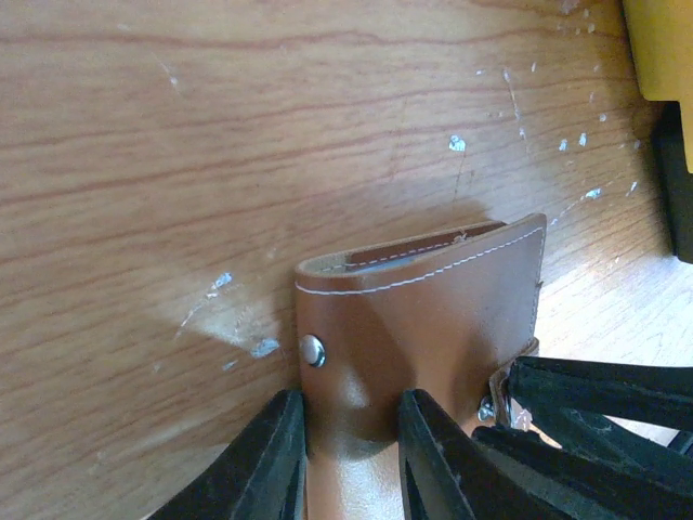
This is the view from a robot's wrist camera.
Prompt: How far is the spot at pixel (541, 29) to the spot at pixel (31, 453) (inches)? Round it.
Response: They're about 6 in apart.

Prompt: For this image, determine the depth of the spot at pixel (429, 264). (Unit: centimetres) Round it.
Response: Maybe 9 cm.

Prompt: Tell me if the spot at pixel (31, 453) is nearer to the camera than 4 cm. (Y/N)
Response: N

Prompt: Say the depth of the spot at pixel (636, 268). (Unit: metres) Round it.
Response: Roughly 0.20 m.

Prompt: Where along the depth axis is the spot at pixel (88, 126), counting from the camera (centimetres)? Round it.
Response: About 6 cm.

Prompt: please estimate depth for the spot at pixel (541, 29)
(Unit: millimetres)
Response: Depth: 115 mm.

